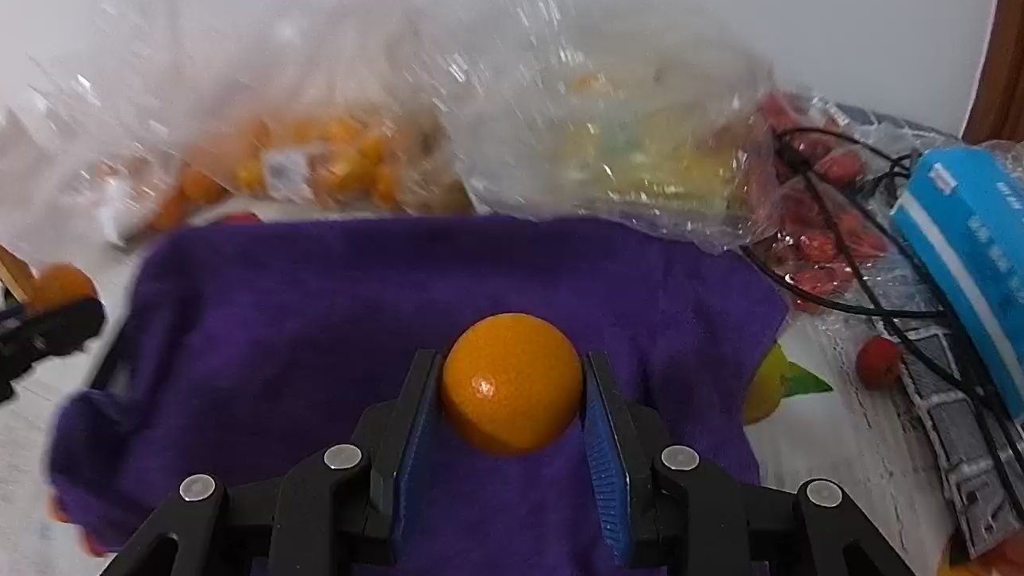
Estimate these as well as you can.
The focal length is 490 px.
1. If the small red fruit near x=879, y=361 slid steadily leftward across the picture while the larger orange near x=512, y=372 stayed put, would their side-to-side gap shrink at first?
yes
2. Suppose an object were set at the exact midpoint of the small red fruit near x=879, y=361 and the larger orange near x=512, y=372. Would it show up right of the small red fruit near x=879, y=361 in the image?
no
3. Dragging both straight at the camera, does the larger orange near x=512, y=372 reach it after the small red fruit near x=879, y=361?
no
